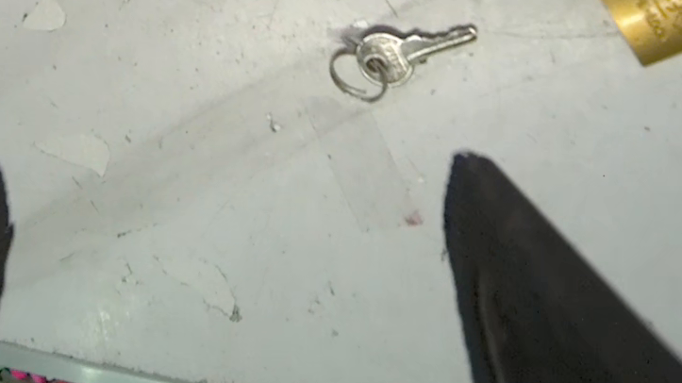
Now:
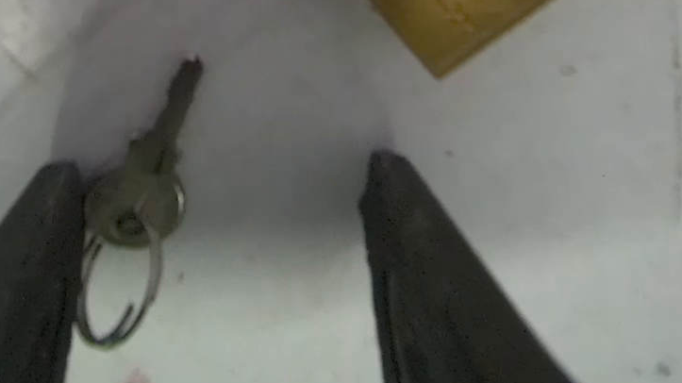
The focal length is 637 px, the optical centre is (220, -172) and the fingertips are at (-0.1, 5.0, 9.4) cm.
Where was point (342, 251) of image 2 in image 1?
[563, 171]
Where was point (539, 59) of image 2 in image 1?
out of view
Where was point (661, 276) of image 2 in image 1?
out of view
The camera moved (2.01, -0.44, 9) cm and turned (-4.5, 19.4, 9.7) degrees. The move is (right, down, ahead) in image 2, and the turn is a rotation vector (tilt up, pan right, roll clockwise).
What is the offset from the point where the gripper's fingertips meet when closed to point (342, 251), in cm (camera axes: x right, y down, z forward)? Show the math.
In image 1: (563, 171)
Lens distortion: small
Without the rotation = (563, 171) rotated by (4.5, -19.4, -9.7) degrees = (353, 37)
Shift in y = 37 - 251 = -214 px
Pixels from centre = 37 - (-172) = 209 px
Depth = (focal length * move down - pixels from centre * move ahead) / shift = (637 * (-0.44) - 209 * 9) / (-214) = (-280.28 - 1881) / (-214) = -2161.28 / (-214) = 10.1 cm
Right of the camera: about 1.9 cm
Down from the camera: about 6.3 cm
Offset = (right, down, depth) - fingertips = (1.9, 6.3, 10.1) - (-0.1, 5.0, 9.4) = (2.0, 1.3, 0.7) cm
Between the fingers? maybe
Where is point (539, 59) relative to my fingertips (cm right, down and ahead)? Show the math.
In image 1: out of view, so can't triangulate
Depth by eye: about 9.2 cm
Right of the camera: about 4.6 cm
Down from the camera: about 3.1 cm
Offset = (right, down, depth) - fingertips = (4.6, 3.1, 9.2) - (-0.1, 5.0, 9.4) = (4.7, -1.9, -0.2) cm
Between the fingers? no
